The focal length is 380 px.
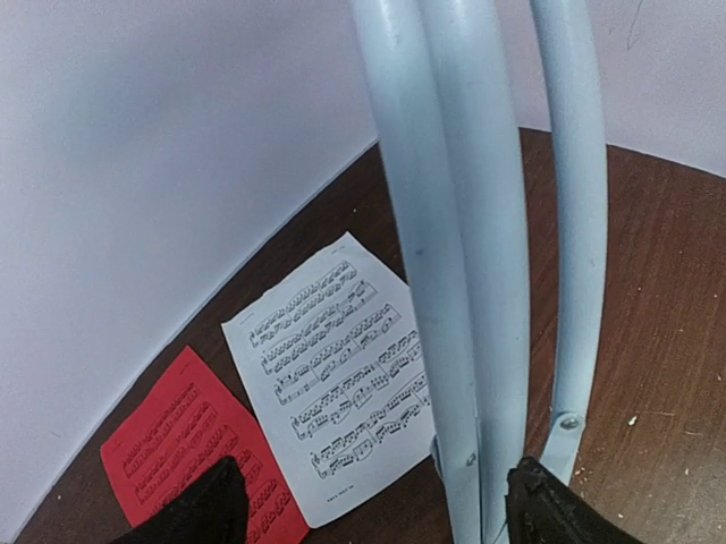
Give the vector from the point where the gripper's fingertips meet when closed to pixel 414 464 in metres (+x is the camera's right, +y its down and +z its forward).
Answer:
(0.033, 0.096, 0.195)

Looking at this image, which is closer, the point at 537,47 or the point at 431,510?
the point at 431,510

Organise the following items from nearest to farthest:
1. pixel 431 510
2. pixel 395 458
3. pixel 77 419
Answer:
1. pixel 431 510
2. pixel 395 458
3. pixel 77 419

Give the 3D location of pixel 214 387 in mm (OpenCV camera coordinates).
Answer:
(-186, 123, 414)

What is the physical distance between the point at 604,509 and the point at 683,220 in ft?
1.062

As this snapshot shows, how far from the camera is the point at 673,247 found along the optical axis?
31.8 centimetres

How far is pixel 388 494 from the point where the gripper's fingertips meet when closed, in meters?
0.221

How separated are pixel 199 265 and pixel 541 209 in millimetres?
472

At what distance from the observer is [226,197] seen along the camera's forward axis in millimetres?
519

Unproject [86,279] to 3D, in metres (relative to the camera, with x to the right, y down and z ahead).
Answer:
(-0.377, -0.005, 0.407)

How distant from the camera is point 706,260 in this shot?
0.293m

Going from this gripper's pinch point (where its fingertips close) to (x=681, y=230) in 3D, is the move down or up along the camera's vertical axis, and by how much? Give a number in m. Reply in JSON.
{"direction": "up", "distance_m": 0.111}

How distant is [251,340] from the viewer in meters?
0.442

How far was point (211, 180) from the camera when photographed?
19.44 inches

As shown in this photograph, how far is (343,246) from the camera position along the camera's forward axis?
49.3cm

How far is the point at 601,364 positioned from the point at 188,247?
52.5 centimetres

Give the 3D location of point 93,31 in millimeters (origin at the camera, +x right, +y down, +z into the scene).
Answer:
(-335, -302, 303)

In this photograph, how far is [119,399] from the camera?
1.523ft

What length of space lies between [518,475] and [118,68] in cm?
53.8

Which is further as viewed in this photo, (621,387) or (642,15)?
(642,15)

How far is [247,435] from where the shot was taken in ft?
1.170

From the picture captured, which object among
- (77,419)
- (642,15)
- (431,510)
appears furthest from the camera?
(77,419)

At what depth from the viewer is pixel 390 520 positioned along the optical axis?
0.264m

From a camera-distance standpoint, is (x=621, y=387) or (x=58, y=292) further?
(x=58, y=292)

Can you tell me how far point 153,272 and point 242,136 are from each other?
0.232 metres

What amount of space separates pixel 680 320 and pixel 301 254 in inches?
18.02

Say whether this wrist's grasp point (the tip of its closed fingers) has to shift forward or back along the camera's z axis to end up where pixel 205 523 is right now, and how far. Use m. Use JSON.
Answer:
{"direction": "back", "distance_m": 0.024}
